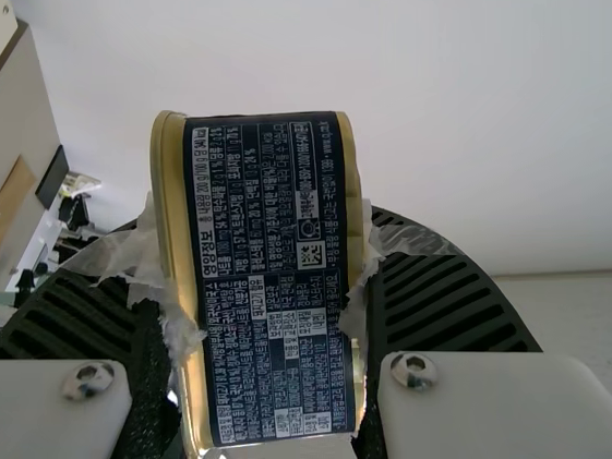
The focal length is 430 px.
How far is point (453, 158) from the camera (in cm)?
94.2
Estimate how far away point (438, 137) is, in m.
0.889
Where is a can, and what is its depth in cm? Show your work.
Pixel: (262, 241)
Opposite edges: (173, 284), (361, 261)
Span in pixels = sqrt((361 - 173)**2 + (284 - 261)**2) = 189 px
True span ~ 4.4 cm
Distance from the camera = focal length * true span / span in pixels = 430 * 4.4 / 189 = 10.0 cm
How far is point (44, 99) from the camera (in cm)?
115.7
